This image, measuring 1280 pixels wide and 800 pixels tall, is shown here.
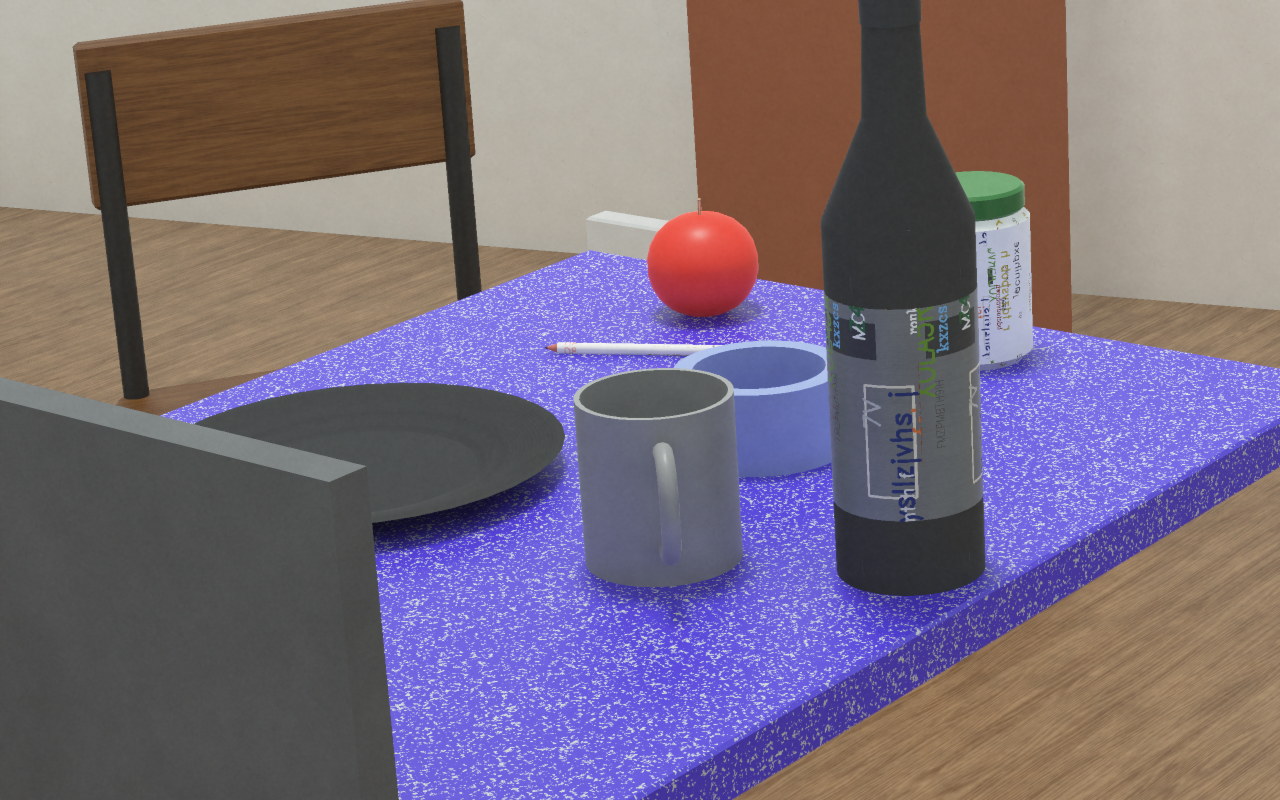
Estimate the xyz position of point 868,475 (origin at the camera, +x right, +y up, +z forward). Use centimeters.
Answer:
(11.3, -3.7, 155.4)

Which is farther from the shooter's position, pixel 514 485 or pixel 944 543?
pixel 514 485

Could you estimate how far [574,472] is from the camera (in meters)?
1.770

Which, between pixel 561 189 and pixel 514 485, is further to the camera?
pixel 561 189

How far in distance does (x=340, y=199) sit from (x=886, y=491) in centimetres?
421.8

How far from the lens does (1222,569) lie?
394.7cm

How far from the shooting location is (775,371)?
1.815 metres

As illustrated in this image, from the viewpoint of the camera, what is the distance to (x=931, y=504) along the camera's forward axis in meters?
1.553

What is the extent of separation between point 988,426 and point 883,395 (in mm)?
276

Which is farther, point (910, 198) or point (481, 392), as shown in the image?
point (481, 392)

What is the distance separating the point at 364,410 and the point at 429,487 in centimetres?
13.1

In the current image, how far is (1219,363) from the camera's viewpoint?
1880 mm

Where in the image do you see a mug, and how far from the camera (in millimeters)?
[658,476], 1552 millimeters

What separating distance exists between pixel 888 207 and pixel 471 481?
0.349m

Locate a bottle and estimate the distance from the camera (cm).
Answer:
[902, 335], 152.4 cm

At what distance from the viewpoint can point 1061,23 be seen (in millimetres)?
4194

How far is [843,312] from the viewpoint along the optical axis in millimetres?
1535

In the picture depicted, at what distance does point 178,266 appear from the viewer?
558.4cm

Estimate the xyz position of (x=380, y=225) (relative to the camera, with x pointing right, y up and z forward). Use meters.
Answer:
(-0.470, 0.316, 5.675)
